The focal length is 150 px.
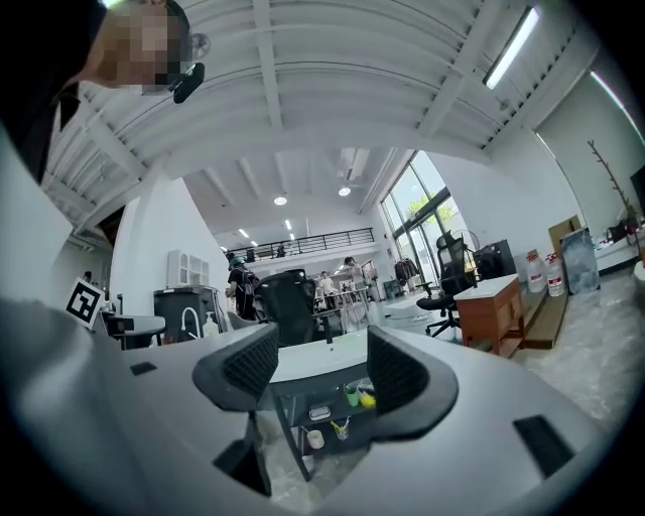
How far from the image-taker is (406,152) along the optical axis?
3.958 meters

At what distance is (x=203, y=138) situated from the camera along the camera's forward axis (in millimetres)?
1190

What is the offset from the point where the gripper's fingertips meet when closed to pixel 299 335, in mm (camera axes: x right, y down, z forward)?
(-163, 535, 904)

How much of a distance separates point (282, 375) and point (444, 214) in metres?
4.965

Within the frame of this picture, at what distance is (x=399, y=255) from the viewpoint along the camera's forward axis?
6001 millimetres

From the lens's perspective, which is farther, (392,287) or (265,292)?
(392,287)

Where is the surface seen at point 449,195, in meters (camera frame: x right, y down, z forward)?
(3.339, -1.547, 3.184)

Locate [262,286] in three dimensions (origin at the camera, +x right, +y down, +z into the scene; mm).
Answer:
(-483, 263, 1141)

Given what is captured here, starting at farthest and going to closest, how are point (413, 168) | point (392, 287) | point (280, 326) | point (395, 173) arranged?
point (392, 287)
point (395, 173)
point (413, 168)
point (280, 326)

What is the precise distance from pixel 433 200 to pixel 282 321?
488.1 centimetres

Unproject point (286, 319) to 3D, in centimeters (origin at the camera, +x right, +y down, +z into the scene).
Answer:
(-28.4, 51.3, 110.0)

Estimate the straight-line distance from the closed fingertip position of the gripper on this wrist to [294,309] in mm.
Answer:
1016

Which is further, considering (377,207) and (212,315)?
(377,207)

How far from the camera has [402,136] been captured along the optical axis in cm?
152.5

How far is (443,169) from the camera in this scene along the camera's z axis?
2.914 m

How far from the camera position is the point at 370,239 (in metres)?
7.122

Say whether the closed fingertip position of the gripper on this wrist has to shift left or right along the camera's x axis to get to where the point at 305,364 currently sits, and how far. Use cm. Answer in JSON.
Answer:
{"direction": "left", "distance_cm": 7.5}

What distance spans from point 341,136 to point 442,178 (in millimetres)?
3296

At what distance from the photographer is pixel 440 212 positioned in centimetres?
367.7

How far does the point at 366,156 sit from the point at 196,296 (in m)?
5.914

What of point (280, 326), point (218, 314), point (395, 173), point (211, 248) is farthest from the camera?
point (395, 173)

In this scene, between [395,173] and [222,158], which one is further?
[395,173]

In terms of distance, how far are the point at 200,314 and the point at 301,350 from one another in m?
1.037

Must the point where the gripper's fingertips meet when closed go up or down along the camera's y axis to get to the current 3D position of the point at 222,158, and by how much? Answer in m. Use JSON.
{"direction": "up", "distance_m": 1.075}

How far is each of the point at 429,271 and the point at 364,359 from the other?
17.060ft

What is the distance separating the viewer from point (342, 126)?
1.397 meters

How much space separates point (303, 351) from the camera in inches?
31.24
